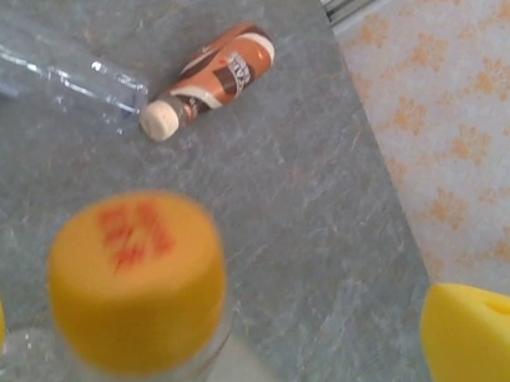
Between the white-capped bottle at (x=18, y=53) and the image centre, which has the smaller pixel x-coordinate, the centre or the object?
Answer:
the object
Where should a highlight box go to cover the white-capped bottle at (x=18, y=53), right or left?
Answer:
left
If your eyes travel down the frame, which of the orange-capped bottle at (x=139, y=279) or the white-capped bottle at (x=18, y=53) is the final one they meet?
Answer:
the orange-capped bottle
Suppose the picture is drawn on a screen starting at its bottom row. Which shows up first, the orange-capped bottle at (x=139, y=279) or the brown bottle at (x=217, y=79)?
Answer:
the orange-capped bottle
